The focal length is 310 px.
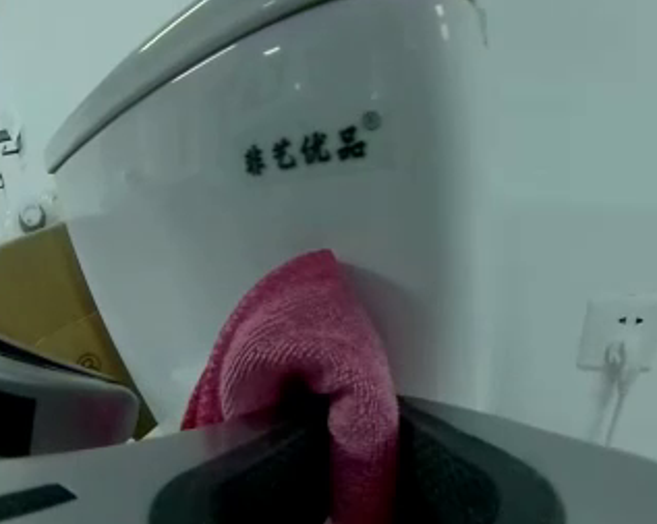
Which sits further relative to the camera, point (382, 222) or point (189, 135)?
point (189, 135)

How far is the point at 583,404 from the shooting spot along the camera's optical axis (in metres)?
0.272

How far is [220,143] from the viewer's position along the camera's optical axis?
0.347 ft

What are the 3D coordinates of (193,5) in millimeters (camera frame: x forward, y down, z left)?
(88, -89, 51)

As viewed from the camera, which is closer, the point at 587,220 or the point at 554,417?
the point at 587,220

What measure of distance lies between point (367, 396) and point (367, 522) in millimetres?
44

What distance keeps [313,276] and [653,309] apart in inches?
13.02

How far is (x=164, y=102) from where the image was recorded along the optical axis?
0.374 feet

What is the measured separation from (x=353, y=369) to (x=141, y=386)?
1.066 ft

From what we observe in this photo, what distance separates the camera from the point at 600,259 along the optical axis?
0.730ft

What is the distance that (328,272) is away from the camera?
109 mm

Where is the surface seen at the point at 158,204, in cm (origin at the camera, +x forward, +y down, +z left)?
(14.2, -2.7, 8.2)

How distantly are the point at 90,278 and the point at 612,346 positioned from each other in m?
0.518

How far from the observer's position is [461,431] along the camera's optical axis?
7.2 centimetres

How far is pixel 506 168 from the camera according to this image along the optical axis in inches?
9.22

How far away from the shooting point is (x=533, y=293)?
0.261 meters

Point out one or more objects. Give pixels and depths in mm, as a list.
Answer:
- red cloth (322, 340): 91 mm
- wall socket (624, 332): 227 mm

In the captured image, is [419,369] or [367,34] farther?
[419,369]
